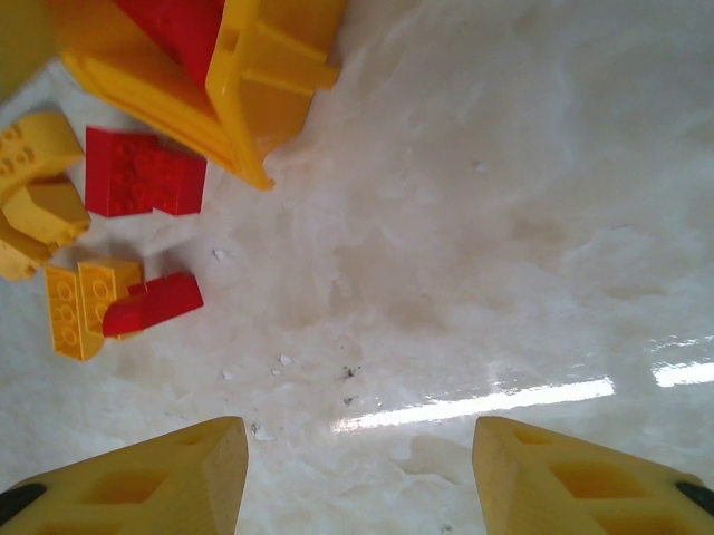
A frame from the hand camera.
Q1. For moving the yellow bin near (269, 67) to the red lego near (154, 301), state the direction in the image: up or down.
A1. down

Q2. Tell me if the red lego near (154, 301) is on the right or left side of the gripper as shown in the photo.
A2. left

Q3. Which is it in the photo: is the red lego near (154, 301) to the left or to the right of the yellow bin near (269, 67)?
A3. left

